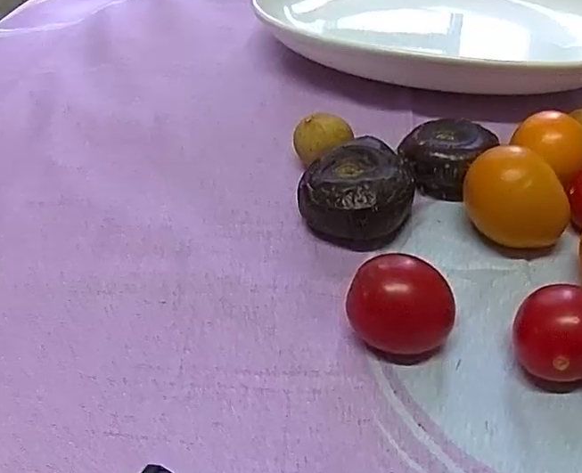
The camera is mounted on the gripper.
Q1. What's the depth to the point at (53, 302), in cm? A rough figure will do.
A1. That's 20 cm.

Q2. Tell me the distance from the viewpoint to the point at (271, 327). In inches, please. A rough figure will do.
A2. The depth is 7 in.

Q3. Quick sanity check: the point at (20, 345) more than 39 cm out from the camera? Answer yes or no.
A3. No.

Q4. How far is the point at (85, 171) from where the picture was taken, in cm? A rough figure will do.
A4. Looks like 26 cm.

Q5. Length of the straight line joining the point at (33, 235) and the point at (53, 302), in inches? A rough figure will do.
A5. Roughly 2 in in a straight line.

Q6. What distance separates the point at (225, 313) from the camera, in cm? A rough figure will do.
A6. About 18 cm.

